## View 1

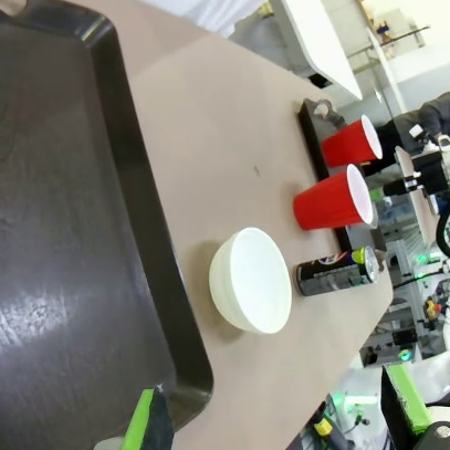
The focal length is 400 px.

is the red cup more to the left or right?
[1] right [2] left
1
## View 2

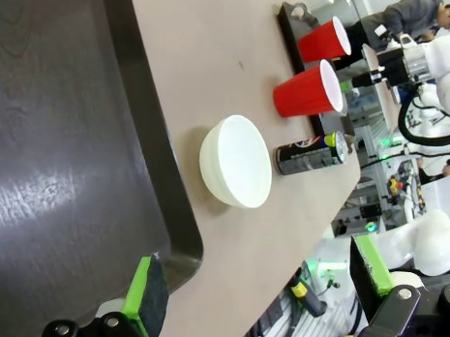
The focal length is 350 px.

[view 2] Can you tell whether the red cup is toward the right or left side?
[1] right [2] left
1
